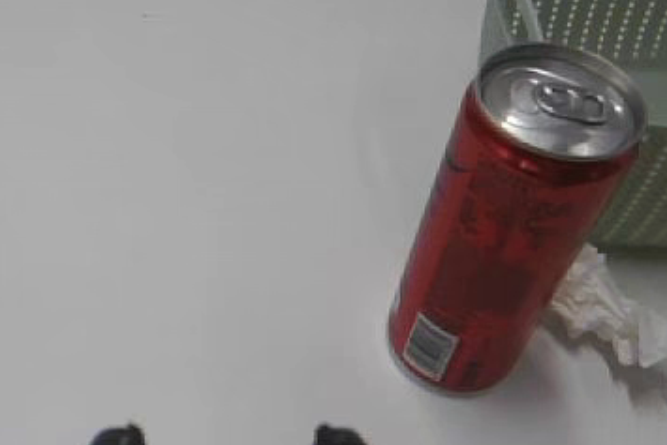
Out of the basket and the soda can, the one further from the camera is the basket.
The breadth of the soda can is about 5.2 cm.
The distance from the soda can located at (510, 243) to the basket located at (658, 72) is 25.5 cm.
